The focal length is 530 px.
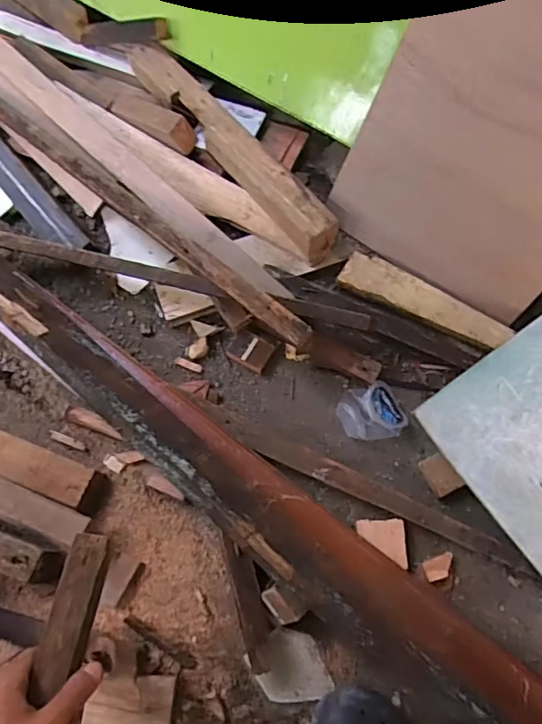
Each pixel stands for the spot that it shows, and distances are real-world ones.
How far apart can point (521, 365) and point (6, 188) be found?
0.846m

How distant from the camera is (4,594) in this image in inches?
26.89

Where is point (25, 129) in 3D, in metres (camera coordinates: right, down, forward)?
(-0.405, -0.384, 0.879)

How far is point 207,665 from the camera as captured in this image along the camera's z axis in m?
0.650

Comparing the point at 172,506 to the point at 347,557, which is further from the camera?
the point at 172,506

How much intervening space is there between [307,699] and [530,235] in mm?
637

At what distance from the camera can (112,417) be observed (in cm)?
66.7

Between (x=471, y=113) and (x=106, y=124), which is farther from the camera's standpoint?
(x=106, y=124)

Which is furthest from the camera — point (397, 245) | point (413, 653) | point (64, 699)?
point (397, 245)

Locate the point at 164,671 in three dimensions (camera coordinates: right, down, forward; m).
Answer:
(-0.126, 0.368, 0.634)

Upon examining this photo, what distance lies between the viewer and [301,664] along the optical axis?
2.080 ft

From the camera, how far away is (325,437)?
74.1cm

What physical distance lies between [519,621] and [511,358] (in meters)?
0.327

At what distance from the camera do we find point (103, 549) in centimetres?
49.4

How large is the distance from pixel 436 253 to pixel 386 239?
0.251ft

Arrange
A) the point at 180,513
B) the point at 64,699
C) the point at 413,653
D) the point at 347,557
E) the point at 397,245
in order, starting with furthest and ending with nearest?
the point at 397,245 → the point at 180,513 → the point at 347,557 → the point at 413,653 → the point at 64,699

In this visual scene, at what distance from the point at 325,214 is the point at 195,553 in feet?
1.648

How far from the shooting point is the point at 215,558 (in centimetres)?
68.7

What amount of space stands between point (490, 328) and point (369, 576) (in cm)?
37.9

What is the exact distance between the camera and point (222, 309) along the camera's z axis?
0.775 meters

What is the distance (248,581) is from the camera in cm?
64.2

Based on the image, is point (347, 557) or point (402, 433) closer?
point (347, 557)

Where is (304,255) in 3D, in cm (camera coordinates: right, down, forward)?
(5.1, -16.0, 80.3)
